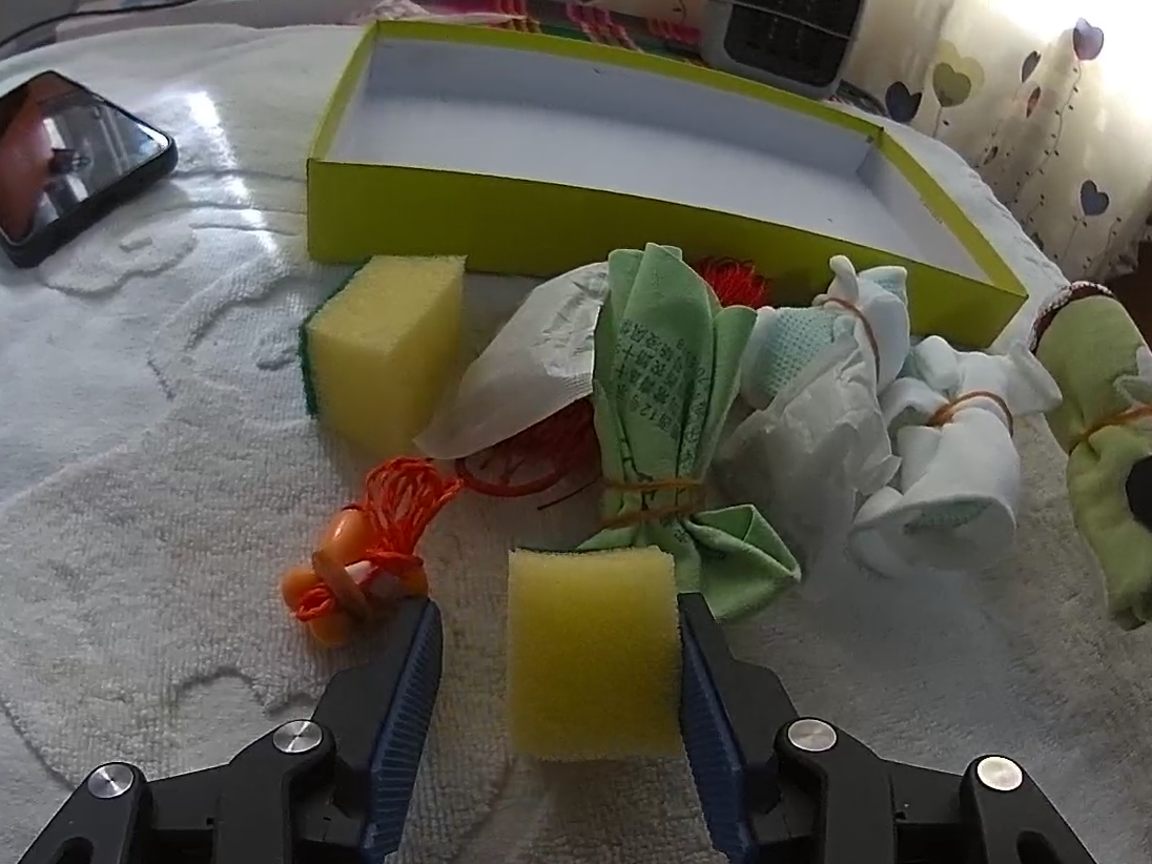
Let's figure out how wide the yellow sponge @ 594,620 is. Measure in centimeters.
2.8 cm
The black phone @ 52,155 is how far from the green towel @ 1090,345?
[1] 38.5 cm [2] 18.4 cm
[1]
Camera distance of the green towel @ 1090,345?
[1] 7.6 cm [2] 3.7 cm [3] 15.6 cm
[3]
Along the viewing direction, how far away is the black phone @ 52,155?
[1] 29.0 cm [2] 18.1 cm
[2]
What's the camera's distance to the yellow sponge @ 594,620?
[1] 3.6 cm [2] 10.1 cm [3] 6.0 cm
[2]
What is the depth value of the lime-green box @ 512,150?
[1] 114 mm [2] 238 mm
[2]
